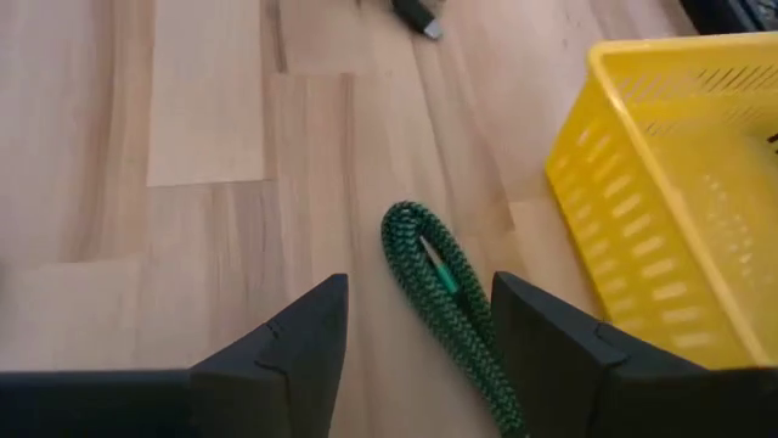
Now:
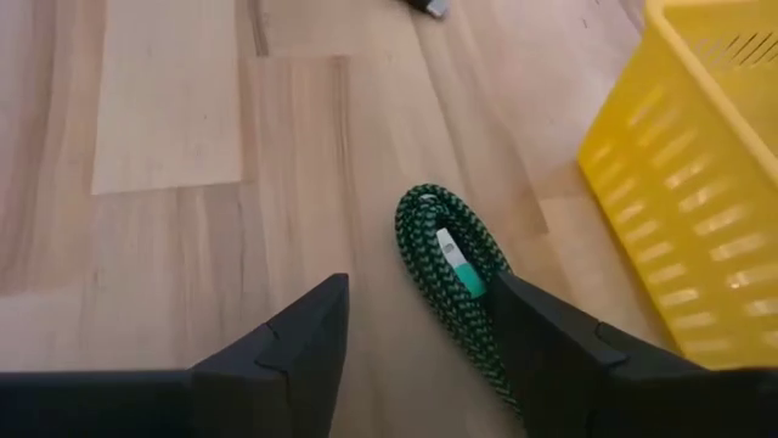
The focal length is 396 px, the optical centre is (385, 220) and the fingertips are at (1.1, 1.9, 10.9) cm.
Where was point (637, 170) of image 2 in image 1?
[585, 181]
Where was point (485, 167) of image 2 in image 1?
[465, 172]
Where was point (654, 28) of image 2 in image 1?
[593, 73]
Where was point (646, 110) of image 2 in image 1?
[588, 135]
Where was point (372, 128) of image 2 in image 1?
[372, 137]
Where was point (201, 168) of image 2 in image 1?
[231, 167]
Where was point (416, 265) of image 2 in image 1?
[398, 269]
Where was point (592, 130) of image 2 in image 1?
[555, 144]
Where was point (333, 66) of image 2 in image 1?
[341, 82]
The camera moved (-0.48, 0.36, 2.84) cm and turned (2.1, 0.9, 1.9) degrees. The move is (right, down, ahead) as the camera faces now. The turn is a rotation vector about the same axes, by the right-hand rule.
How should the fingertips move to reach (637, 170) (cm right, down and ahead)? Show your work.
Same point in image 1: (585, 181)
Lens distortion: small
Without the rotation = (585, 181) rotated by (-2.1, -0.9, -1.9) degrees = (575, 189)
Shift in x = 575 - 637 = -62 px
Pixels from centre = 575 - 385 = 190 px
Depth = (focal length · move right - pixels from centre · move ahead) / shift = (396 · (-0.48) - 190 · 2.84) / (-62) = (-190.08 - 539.6) / (-62) = -729.68 / (-62) = 11.8 cm
Right of the camera = (x - centre x) · depth / focal length = (637 - 385) · 11.8 / 396 = 7.5 cm
Down from the camera = (y - centre y) · depth / focal length = (170 - 220) · 11.8 / 396 = -1.5 cm
Offset = (right, down, depth) - fingertips = (7.5, -1.5, 11.8) - (1.1, 1.9, 10.9) = (6.4, -3.4, 0.9) cm
Between the fingers? no
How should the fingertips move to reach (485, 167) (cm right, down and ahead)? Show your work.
Same point in image 1: (465, 172)
Lens distortion: small
Without the rotation = (465, 172) rotated by (-2.1, -0.9, -1.9) degrees = (457, 184)
Shift in x = 457 - 485 = -28 px
Pixels from centre = 457 - 385 = 72 px
Depth = (focal length · move right - pixels from centre · move ahead) / shift = (396 · (-0.48) - 72 · 2.84) / (-28) = (-190.08 - 204.48) / (-28) = -394.56 / (-28) = 14.1 cm
Right of the camera = (x - centre x) · depth / focal length = (485 - 385) · 14.1 / 396 = 3.6 cm
Down from the camera = (y - centre y) · depth / focal length = (167 - 220) · 14.1 / 396 = -1.9 cm
Offset = (right, down, depth) - fingertips = (3.6, -1.9, 14.1) - (1.1, 1.9, 10.9) = (2.5, -3.8, 3.2) cm
Between the fingers? no
